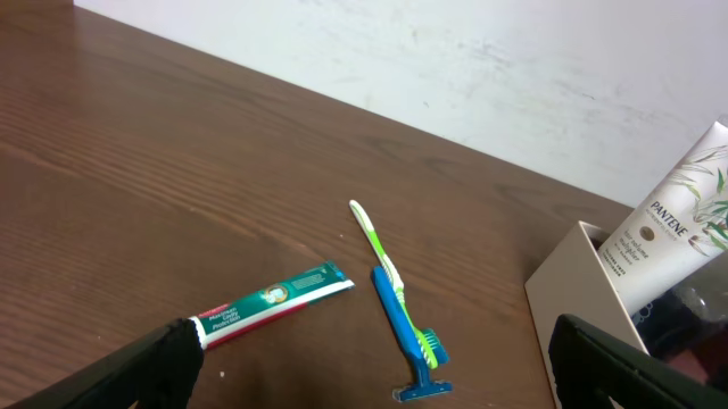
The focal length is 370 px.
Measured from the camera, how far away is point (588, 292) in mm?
283

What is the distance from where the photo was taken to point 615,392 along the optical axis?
0.071 metres

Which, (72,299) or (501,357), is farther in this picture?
(501,357)

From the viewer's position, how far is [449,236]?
1.334ft

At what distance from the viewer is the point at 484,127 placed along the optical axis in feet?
1.930

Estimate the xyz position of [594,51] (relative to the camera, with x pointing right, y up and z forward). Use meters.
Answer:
(0.312, 0.212, 0.503)

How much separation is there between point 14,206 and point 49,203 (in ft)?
0.065

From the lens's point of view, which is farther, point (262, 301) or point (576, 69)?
point (576, 69)

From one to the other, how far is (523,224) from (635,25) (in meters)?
0.301

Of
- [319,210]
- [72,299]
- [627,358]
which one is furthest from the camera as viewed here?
[319,210]

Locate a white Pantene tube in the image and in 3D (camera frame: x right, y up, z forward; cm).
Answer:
(671,216), at (21.0, -0.7, 25.2)

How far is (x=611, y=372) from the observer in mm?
72

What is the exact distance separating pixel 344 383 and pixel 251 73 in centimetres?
49.6

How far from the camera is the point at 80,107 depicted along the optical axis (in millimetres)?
383

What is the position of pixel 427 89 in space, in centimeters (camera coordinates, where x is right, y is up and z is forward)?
(9.2, 18.0, 56.8)

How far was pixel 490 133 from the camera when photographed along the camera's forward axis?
0.593 meters

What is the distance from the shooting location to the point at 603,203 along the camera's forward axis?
0.604 m

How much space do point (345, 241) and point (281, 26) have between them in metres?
0.376
